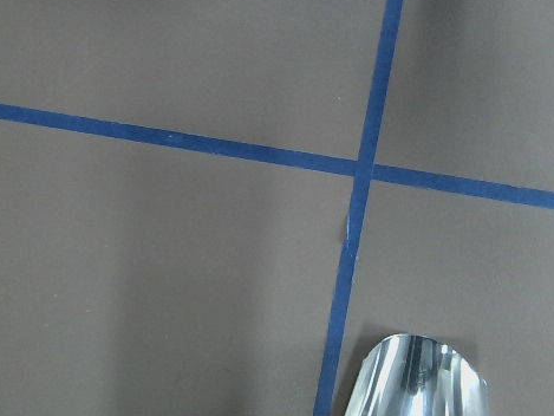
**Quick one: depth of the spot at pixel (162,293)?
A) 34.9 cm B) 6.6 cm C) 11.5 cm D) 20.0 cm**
A

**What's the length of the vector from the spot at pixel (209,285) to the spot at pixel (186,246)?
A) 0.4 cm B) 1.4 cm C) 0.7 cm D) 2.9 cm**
D

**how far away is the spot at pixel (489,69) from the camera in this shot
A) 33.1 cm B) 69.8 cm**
A

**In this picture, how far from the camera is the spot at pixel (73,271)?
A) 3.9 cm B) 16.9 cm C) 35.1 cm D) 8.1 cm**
C

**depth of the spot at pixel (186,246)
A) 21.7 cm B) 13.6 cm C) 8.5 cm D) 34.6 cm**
D

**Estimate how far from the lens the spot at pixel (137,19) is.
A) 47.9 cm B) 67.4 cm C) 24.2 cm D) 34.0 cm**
D

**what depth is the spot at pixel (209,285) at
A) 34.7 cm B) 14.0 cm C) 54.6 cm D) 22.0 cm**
A

